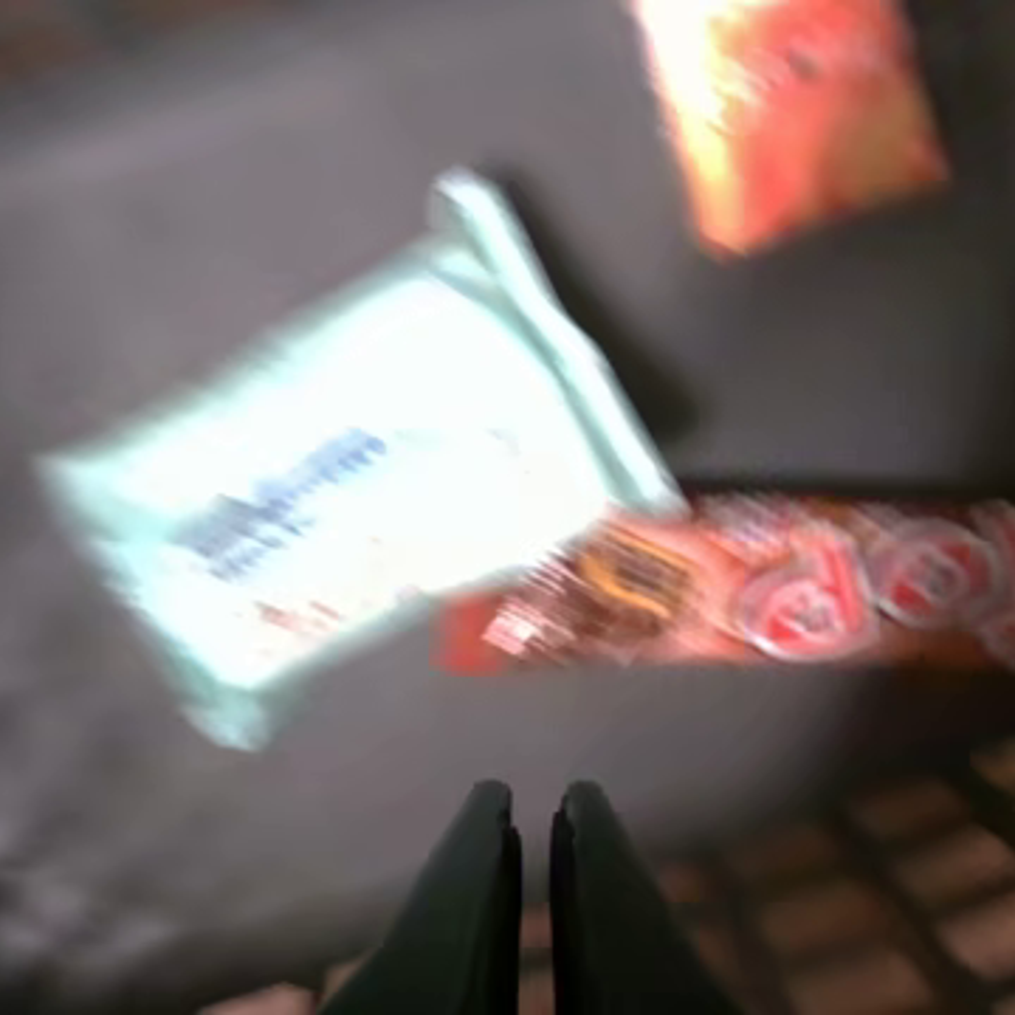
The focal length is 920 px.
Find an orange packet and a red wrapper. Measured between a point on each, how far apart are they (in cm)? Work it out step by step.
Orange packet: at (790, 97), depth ≈ 20.3 cm
Red wrapper: at (779, 579), depth ≈ 23.3 cm
Offset across the image ≈ 11.0 cm
Depth offset = 23.3 - 20.3 = 3.0 cm
Straight-line distance = √(offset across the image² + depth offset²) = √(11.0² + 3.0²) = 11.4 cm
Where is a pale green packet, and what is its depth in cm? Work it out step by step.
Location: (410, 446)
Edges: (134, 609), (579, 332)
Size in pixels = √((579 - 134)² + (609 - 332)²) = 524 px
Physical size ≈ 13.2 cm
Distance from the camera = focal length × physical size / size in pixels = 920 × 13.2 / 524 = 23.2 cm
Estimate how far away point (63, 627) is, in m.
0.238
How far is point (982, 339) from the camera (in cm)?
23.8
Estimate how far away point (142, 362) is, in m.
0.226
